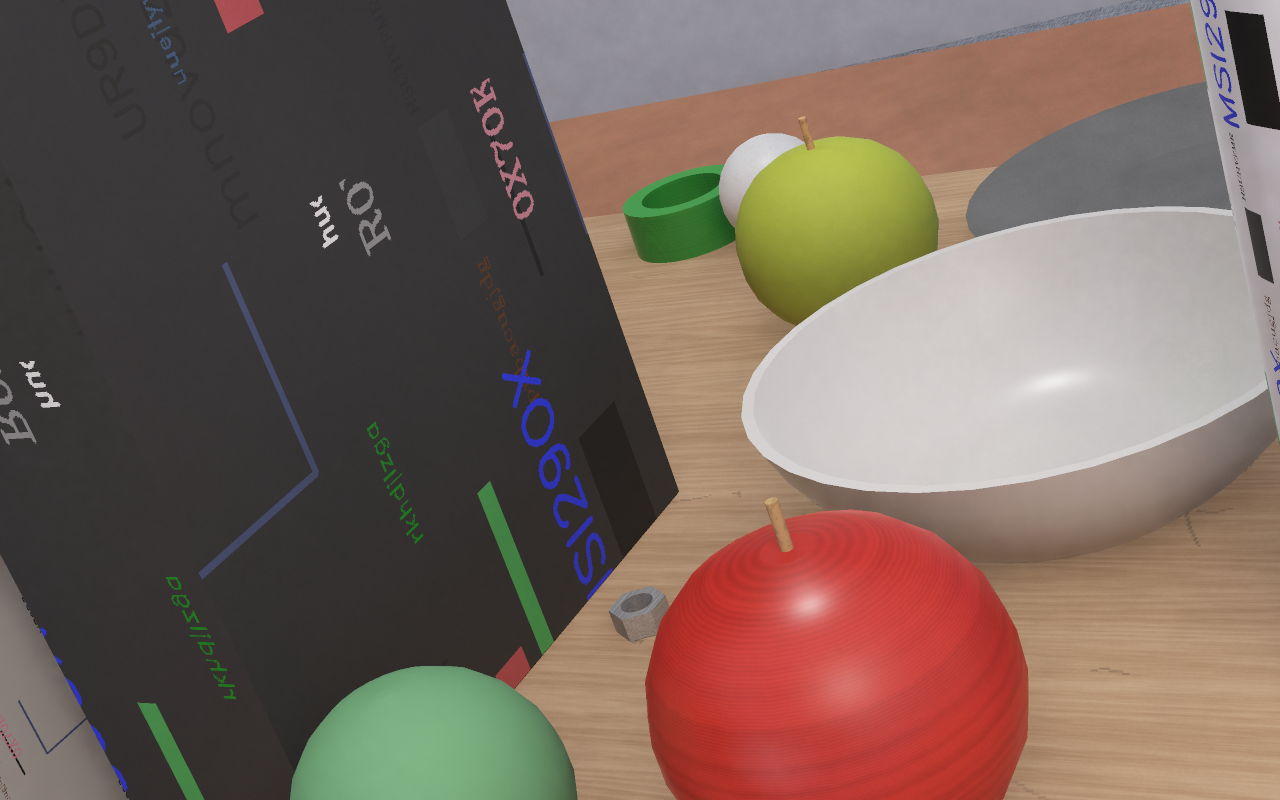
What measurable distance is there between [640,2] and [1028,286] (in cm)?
303.6

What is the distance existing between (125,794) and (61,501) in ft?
0.325

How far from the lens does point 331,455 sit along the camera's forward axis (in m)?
0.403

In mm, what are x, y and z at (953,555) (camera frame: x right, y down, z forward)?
(57, 28, 340)

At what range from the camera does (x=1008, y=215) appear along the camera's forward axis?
59.7 centimetres

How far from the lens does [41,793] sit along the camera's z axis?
16.74 inches

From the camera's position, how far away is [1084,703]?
0.378 m

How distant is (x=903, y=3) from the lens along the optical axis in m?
3.309

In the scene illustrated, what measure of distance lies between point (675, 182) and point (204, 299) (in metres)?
0.367

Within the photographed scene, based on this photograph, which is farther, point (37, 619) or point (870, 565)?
point (37, 619)

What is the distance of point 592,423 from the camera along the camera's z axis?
1.597 feet

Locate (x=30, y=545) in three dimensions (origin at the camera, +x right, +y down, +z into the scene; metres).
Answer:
(-0.129, 0.031, 0.392)

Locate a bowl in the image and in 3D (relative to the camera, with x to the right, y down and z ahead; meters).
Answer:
(1028, 385), at (0.103, -0.004, 0.494)

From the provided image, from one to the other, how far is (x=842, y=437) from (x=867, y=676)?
0.545 ft

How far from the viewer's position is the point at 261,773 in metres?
0.395

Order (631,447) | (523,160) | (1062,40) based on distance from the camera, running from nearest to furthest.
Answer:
(523,160)
(631,447)
(1062,40)

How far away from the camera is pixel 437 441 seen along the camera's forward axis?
1.422 feet

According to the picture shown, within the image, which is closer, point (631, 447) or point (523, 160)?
point (523, 160)
